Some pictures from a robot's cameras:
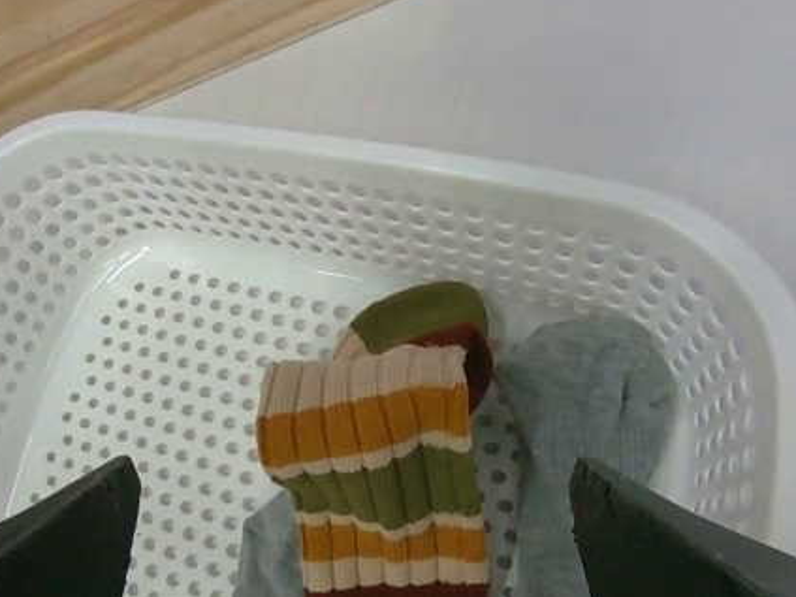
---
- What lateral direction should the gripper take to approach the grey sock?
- Left
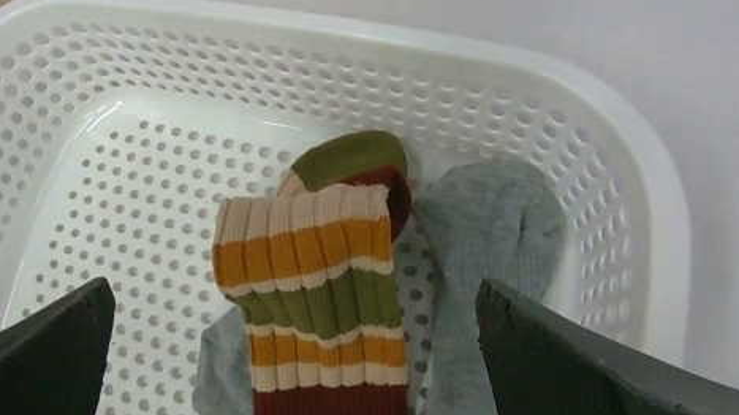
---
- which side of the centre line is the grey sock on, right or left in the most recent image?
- Left
